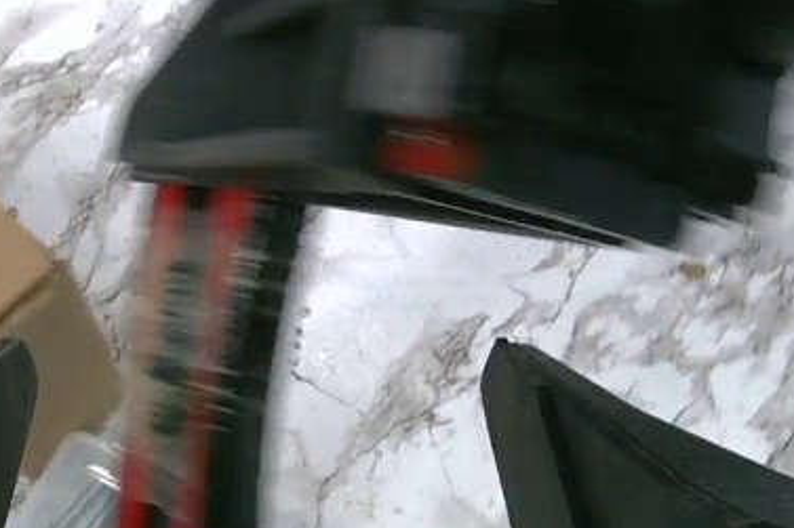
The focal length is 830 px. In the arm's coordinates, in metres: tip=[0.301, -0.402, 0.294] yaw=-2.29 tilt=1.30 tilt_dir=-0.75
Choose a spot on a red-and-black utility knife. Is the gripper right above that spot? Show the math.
Red-and-black utility knife: at (220, 253)
Where the gripper would land: (258, 362)
Error right in the picture ≈ -0.008 m
Error up in the picture ≈ 0.018 m
Picture right, in the arm's axes = (cos(yaw), sin(yaw)) = (cos(-2.29), sin(-2.29)) = (-0.659, -0.752)
Picture up, in the arm's axes = (-sin(yaw), cos(yaw)) = (0.752, -0.659)
Move = error right * picture right + error up * picture up = -0.008 * (-0.659, -0.752) + 0.018 * (0.752, -0.659) = (0.019, -0.006) m
Target = tip + move = (0.301, -0.402) + (0.019, -0.006) = (0.320, -0.408) m
Distance to move = sqrt(0.019^2 + (-0.006)^2) = 0.01992 m
Lined up (within 0.02 m)? 0.01992 < 0.02, so yes
